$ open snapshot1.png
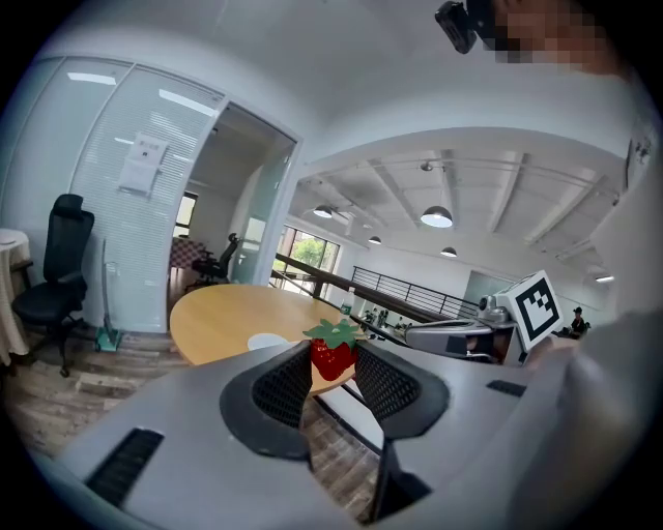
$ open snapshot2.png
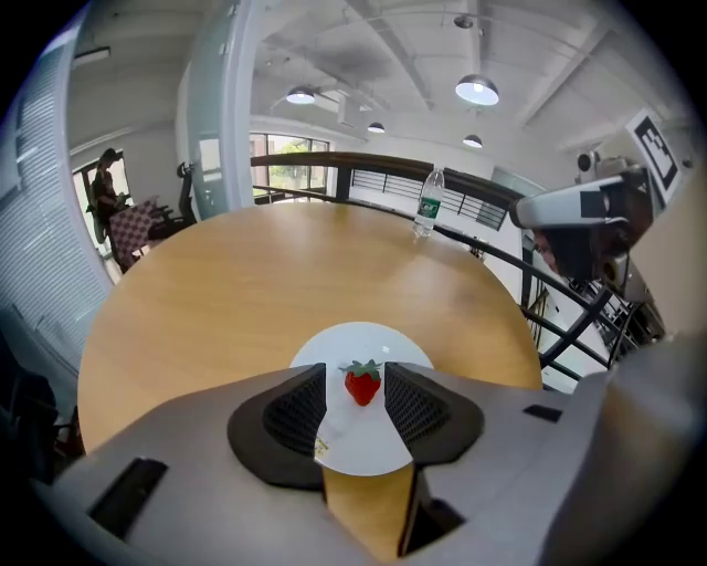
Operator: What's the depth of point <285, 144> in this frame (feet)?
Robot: 12.3 feet
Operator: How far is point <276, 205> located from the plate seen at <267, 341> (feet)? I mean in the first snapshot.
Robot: 4.8 feet
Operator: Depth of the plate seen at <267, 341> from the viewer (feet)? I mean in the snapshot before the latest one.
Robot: 1.7 feet
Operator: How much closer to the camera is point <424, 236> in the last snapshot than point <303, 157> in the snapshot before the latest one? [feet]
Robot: 3.7 feet
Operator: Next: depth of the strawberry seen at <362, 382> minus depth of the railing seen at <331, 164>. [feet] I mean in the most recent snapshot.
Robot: -2.0 feet
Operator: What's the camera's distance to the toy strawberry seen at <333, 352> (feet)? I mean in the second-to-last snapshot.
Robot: 0.3 feet
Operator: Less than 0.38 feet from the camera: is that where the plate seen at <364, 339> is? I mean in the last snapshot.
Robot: No
